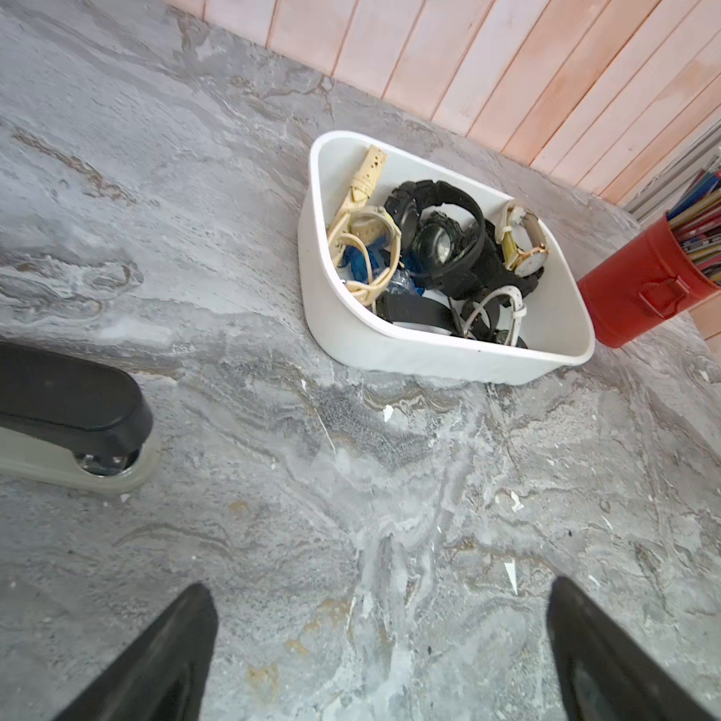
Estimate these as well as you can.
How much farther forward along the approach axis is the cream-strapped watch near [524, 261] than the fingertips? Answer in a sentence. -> Measured along the approach axis, the fingertips are short of the cream-strapped watch near [524, 261] by 26.9cm.
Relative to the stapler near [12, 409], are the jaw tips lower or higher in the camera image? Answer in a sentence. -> In the camera image, the jaw tips appear lower than the stapler near [12, 409].
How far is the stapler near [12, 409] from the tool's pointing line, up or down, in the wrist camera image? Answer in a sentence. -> The gripper's vertical error to the stapler near [12, 409], expressed in its own frame, is 1.4cm up.
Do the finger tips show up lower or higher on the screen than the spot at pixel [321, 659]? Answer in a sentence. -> The finger tips are higher in the picture.
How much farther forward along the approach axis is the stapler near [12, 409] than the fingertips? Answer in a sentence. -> Moving straight along its axis, the tool tip reaches the level of the stapler near [12, 409] after 5.5cm.
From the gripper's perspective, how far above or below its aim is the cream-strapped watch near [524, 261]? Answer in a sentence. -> In the gripper frame, the vertical correction needed to align with the cream-strapped watch near [524, 261] is 1.2cm up.
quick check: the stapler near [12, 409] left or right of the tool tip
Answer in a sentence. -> The lateral correction needed for the stapler near [12, 409] is to the left.
